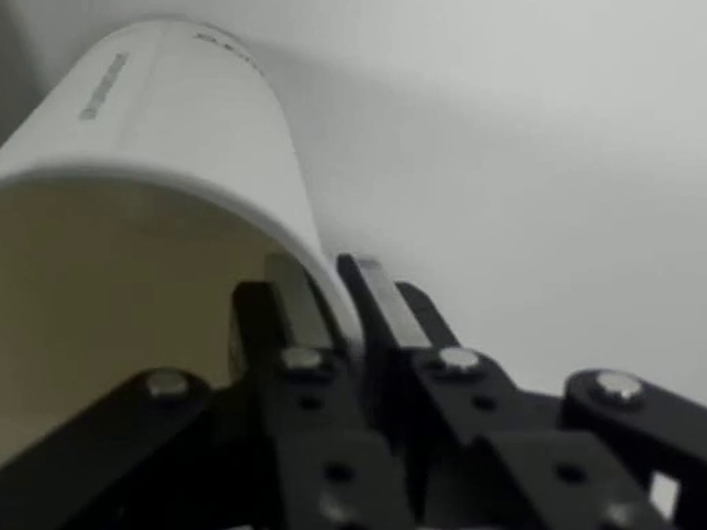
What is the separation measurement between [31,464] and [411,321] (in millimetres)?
67

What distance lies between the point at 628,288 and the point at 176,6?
0.418ft

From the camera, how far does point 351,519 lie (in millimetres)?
90

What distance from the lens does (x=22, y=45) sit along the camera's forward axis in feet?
0.690

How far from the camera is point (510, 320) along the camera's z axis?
0.252 meters

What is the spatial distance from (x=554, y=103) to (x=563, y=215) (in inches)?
1.17

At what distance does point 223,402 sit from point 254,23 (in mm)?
110

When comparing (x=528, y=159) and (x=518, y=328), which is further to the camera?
(x=518, y=328)

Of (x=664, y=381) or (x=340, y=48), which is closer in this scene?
(x=340, y=48)

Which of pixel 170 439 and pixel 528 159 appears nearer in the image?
pixel 170 439

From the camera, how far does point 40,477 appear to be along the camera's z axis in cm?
9.8

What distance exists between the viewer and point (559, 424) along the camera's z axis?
12.9cm

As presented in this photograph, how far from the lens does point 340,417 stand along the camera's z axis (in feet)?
0.370

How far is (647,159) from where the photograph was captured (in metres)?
0.222

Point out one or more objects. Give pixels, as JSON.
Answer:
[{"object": "small white cup", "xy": [173, 105]}]

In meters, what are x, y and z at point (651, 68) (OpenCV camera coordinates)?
(0.060, -0.041, 0.209)

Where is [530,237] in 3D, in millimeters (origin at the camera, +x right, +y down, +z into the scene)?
(40, -7, 237)

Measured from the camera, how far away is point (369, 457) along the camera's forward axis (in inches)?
3.94
